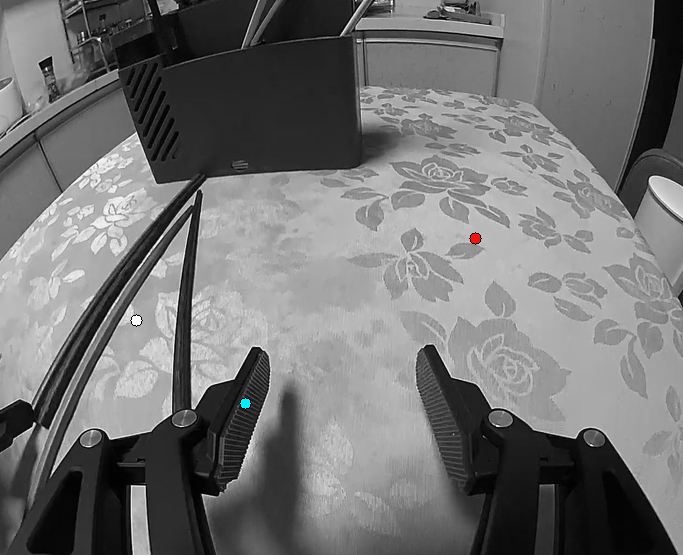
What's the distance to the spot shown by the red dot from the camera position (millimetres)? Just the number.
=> 200
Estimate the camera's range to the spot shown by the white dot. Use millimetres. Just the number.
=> 172
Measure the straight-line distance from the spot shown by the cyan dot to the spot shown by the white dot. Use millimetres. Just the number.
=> 123
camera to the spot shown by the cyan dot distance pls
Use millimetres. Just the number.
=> 93
